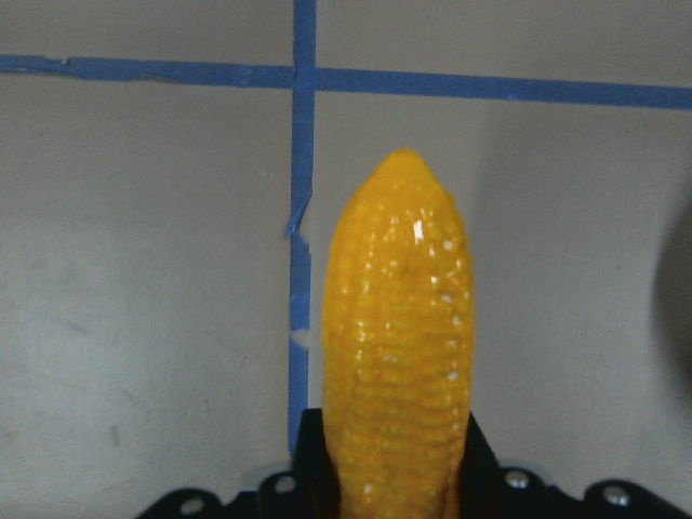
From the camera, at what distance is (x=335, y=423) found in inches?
5.34

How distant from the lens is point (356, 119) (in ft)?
0.755

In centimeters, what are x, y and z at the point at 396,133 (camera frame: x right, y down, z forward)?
(2.0, -5.7, 23.1)

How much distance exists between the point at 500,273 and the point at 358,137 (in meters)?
0.094

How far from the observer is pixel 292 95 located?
0.228 meters

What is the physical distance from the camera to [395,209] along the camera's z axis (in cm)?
13.1

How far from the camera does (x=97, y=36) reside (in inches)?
8.76

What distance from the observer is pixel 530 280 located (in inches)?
9.61

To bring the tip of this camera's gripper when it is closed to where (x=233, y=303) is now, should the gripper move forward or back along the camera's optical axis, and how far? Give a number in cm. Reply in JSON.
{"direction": "forward", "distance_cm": 8.4}

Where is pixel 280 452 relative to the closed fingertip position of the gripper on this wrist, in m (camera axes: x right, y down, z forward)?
(-0.048, 0.041, 0.098)

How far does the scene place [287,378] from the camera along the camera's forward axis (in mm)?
251

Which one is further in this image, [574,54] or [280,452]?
[280,452]

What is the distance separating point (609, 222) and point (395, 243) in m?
0.157

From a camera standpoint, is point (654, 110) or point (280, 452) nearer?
point (654, 110)

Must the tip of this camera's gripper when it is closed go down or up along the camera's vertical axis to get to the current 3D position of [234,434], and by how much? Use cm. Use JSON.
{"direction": "down", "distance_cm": 3.1}

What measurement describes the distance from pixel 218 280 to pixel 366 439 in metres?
0.135

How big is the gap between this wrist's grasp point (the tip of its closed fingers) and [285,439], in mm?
112

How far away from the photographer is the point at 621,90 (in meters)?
0.229

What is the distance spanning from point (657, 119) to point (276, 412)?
9.12 inches

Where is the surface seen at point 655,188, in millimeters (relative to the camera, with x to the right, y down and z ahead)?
(144, -32, 237)

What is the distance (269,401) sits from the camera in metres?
0.253

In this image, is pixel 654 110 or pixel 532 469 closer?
pixel 654 110

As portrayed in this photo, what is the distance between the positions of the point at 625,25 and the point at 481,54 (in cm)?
6.6

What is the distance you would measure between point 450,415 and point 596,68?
18.1 cm

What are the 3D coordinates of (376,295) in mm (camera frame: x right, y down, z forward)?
(6, 10, 130)
